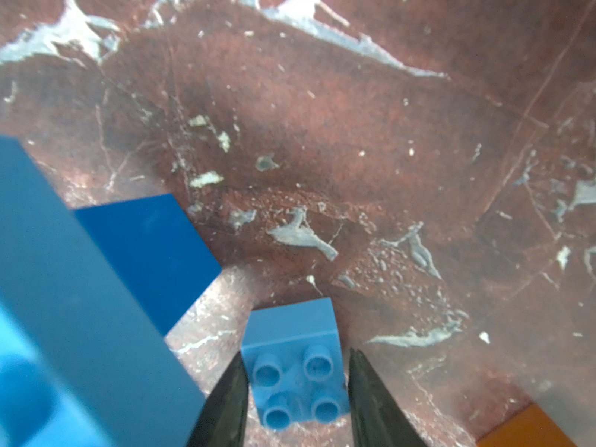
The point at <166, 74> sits 79mm from the camera.
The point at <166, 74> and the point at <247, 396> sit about 104mm from each other.
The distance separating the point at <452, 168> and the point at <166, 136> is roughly 98mm.
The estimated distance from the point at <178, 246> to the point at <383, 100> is 80mm.
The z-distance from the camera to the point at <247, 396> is 88mm.
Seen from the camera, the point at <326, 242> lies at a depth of 93mm.
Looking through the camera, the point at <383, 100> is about 82mm away.
